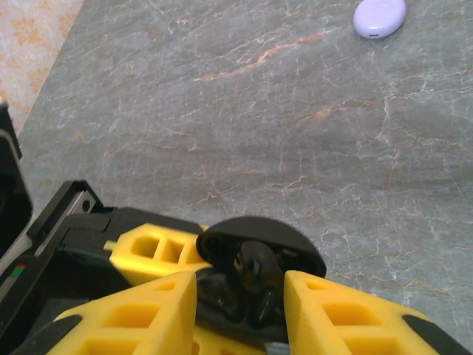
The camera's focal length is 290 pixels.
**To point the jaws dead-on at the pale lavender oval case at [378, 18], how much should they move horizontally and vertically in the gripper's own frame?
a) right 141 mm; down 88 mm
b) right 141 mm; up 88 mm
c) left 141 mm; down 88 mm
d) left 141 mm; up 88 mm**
b)

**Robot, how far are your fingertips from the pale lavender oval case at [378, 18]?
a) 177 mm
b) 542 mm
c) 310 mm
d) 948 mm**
c)

